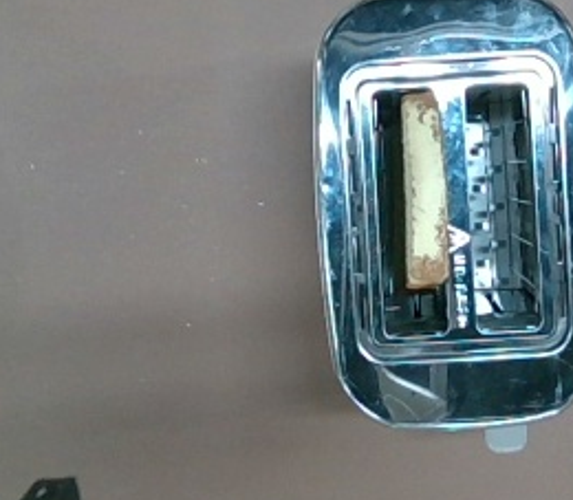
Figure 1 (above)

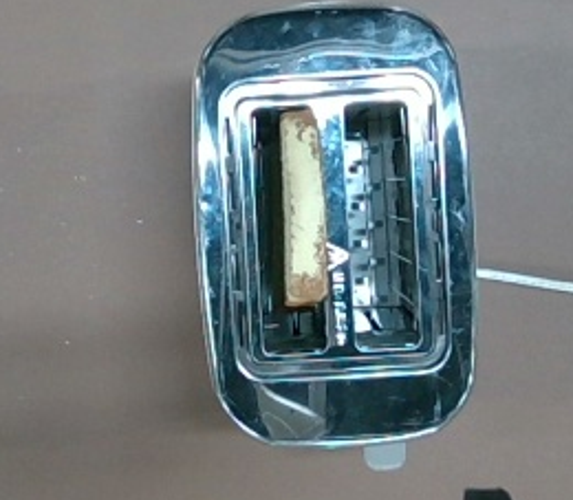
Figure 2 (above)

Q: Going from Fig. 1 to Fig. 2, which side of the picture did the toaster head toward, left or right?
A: left
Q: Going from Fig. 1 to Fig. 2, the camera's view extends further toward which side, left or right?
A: right
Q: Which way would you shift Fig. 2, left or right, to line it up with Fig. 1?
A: right
